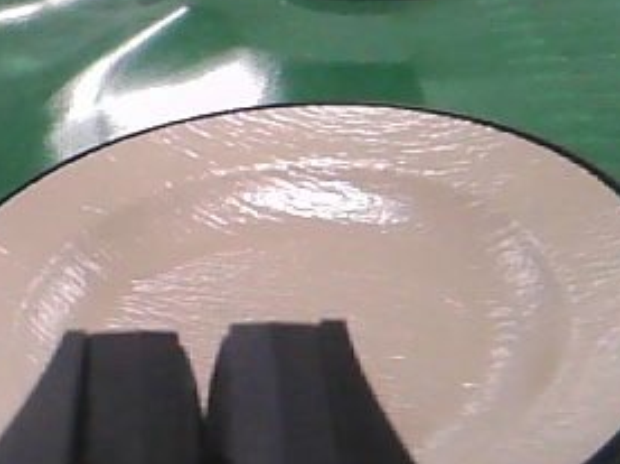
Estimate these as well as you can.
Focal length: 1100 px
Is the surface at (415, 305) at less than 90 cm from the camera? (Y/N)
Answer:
Y
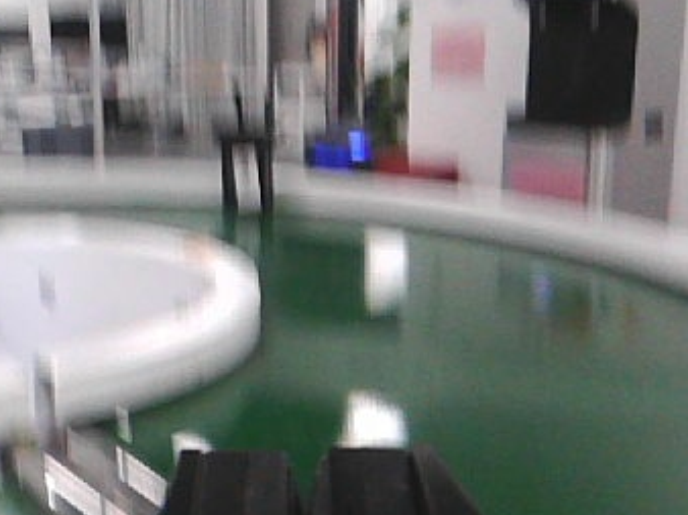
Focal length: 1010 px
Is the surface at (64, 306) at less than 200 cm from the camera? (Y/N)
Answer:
Y
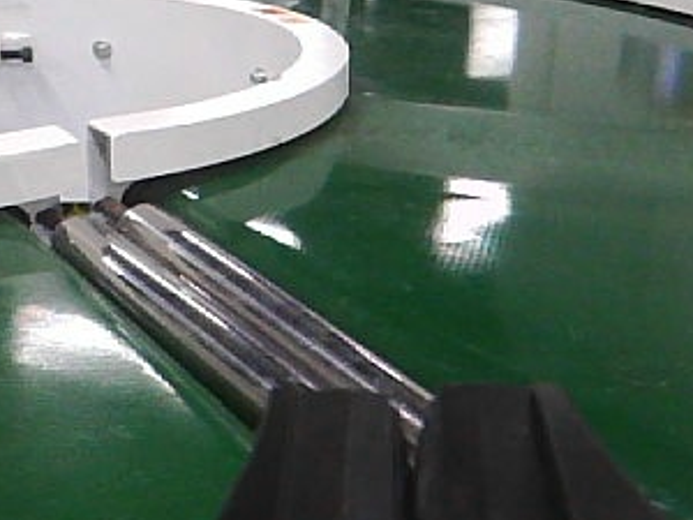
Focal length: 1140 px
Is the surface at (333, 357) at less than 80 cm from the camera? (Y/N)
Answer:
Y
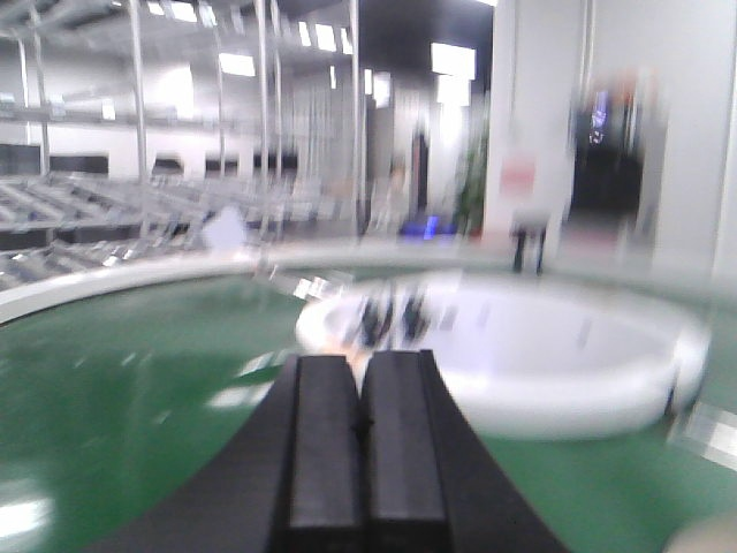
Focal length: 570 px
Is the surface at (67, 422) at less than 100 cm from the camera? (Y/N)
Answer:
Y
